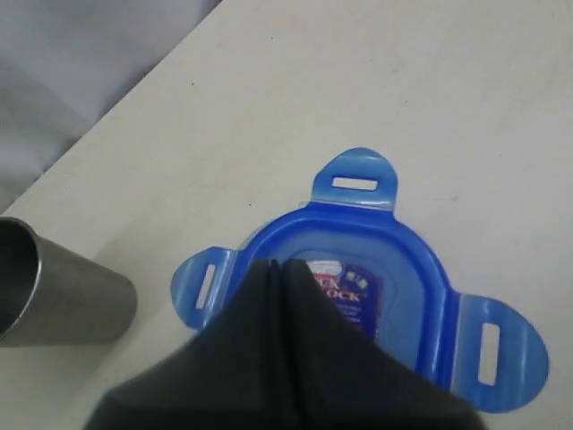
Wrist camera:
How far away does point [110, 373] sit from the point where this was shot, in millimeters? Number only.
383
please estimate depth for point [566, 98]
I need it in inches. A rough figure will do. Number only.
14
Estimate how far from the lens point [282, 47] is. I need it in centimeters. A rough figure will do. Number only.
47
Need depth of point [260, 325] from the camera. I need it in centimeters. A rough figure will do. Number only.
8
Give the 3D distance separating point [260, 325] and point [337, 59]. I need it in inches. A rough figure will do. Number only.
16
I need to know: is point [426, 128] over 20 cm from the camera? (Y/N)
Y
